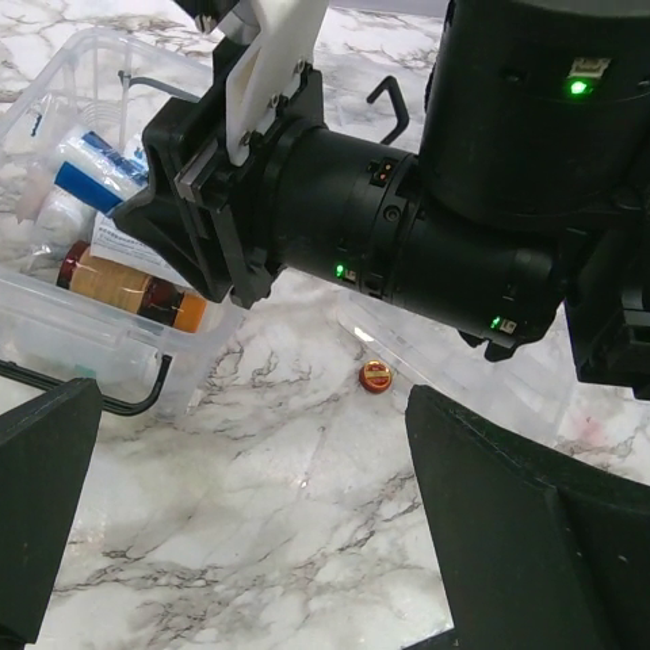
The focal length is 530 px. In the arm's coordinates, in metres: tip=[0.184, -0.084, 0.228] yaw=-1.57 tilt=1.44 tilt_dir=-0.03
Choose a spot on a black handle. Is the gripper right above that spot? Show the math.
Black handle: at (6, 369)
Where the gripper would land: (168, 540)
Gap right in the picture ≈ -0.101 m
Gap up in the picture ≈ 0.069 m
Picture right, in the arm's axes = (cos(yaw), sin(yaw)) = (cos(-1.57), sin(-1.57)) = (0.001, -1.000)
Picture up, in the arm's axes = (-sin(yaw), cos(yaw)) = (1.000, 0.001)
Move = gap right × picture right + gap up × picture up = -0.101 × (0.001, -1.000) + 0.069 × (1.000, 0.001) = (0.069, 0.101) m
Target = tip + move = (0.184, -0.084) + (0.069, 0.101) = (0.253, 0.017) m
Distance to move = √(0.069² + 0.101²) = 0.122 m
Lined up (within 0.02 m)? 0.122 ≥ 0.02, so no
